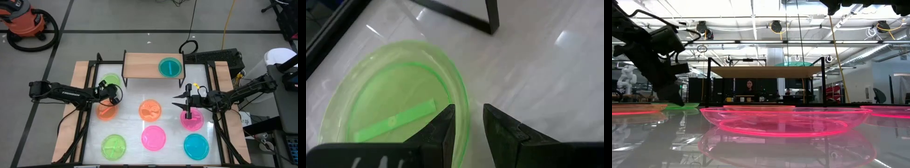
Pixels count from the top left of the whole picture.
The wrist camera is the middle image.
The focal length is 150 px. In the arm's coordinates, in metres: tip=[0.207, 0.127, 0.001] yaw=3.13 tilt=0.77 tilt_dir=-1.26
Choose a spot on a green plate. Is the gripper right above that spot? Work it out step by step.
Green plate: at (394, 107)
Where the gripper would land: (475, 115)
Gap right in the image ≈ -0.083 m
Gap up in the image ≈ 0.013 m
Image right, in the arm's axes = (cos(yaw), sin(yaw)) = (cos(3.13), sin(3.13)) = (-1.000, 0.012)
Image up, in the arm's axes = (-sin(yaw), cos(yaw)) = (-0.012, -1.000)
Move = gap right × image right + gap up × image up = -0.083 × (-1.000, 0.012) + 0.013 × (-0.012, -1.000) = (0.083, -0.014) m
Goal = tip + move = (0.207, 0.127) + (0.083, -0.014) = (0.290, 0.113) m
Distance to move = √(0.083² + (-0.014)²) = 0.084 m
Lined up (within 0.02 m)? 0.084 ≥ 0.02, so no
